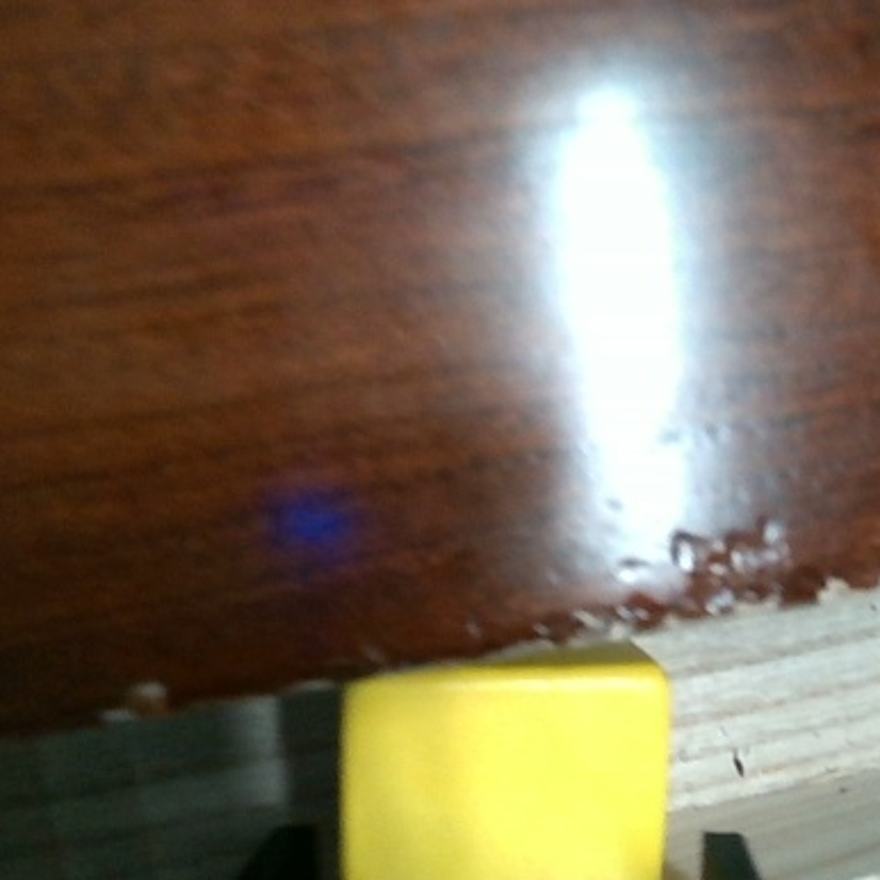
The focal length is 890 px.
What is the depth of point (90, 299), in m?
0.078
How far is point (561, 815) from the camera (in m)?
0.132
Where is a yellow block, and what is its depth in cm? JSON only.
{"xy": [504, 792], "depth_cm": 12.9}
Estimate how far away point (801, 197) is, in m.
0.091
